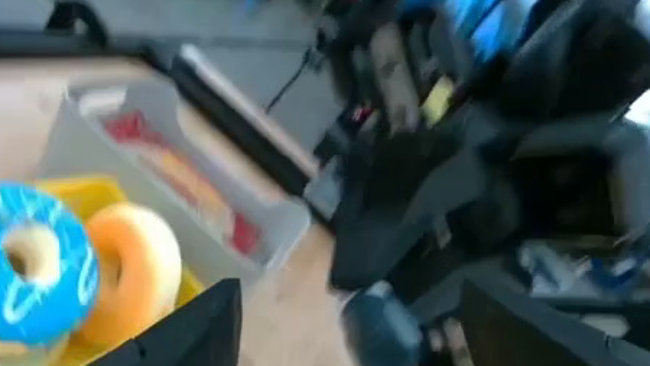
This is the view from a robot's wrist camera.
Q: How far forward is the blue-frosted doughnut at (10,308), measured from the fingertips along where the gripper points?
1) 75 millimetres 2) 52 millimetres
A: 1) 75 millimetres
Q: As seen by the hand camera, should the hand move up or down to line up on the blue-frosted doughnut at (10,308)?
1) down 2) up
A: 1) down
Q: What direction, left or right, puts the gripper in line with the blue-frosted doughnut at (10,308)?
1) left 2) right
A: 1) left
